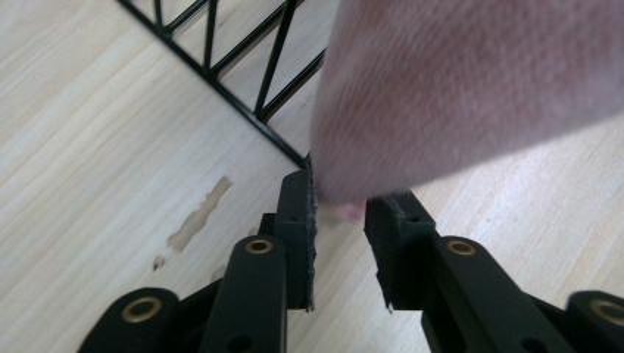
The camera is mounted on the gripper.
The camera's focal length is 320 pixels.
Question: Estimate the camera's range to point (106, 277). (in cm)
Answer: 14 centimeters

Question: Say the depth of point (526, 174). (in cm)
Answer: 15 centimeters

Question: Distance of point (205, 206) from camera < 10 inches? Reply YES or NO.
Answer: YES

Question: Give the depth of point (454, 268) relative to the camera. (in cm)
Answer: 6 centimeters

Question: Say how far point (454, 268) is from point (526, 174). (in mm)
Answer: 116 millimeters

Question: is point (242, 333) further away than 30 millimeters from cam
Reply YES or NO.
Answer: YES

